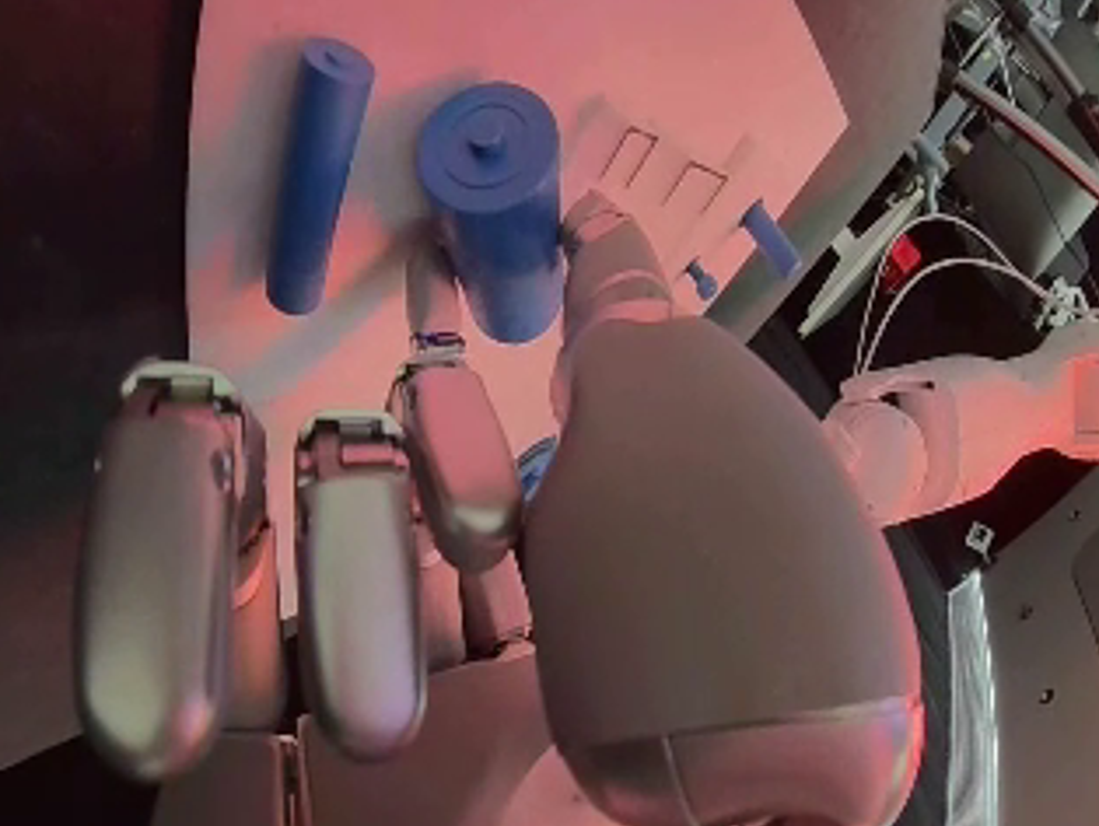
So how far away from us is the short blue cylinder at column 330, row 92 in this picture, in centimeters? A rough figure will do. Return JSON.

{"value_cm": 7}

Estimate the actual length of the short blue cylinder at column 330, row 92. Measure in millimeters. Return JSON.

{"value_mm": 49}

